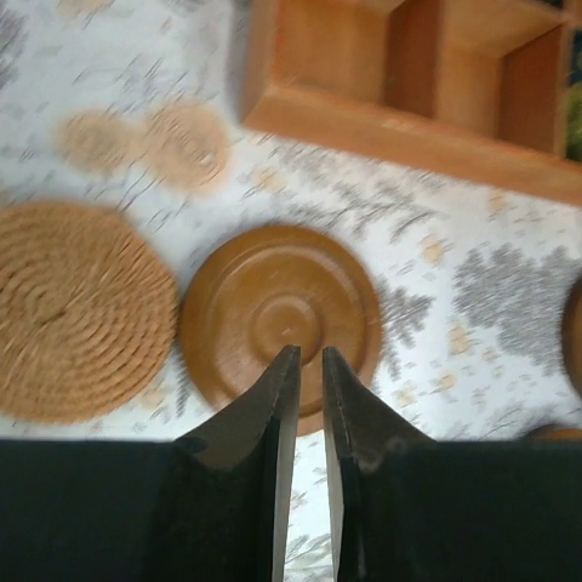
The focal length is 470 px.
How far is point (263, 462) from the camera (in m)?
0.07
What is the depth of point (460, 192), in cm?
29.6
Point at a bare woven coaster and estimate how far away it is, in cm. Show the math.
Location: (55, 303)
Opposite edges: (53, 201), (53, 422)
Size in pixels = 422 − 201 = 221 px
Physical size ≈ 9.7 cm
Depth = focal length × physical size ÷ size in pixels = 470 × 9.7 ÷ 221 = 20.6 cm
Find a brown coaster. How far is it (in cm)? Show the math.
Location: (281, 285)
Opposite edges: (186, 293), (378, 357)
Size in pixels = √((378 − 186)² + (357 − 293)²) = 202 px
Physical size ≈ 10.8 cm
Depth = focal length × physical size ÷ size in pixels = 470 × 10.8 ÷ 202 = 25.1 cm
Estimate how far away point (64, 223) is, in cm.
20.6
